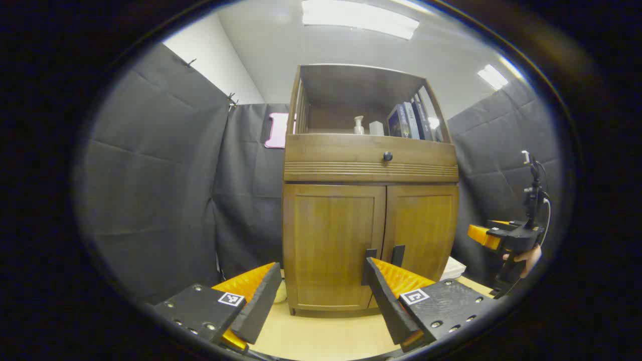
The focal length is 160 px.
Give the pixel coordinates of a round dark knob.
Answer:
[386,156]

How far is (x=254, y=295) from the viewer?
0.237ft

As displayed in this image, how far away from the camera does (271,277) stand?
105 mm

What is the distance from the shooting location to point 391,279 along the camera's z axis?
3.54 inches

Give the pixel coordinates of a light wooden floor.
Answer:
(321, 336)

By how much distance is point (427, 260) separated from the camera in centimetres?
28.4

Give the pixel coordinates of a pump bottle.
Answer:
[358, 126]
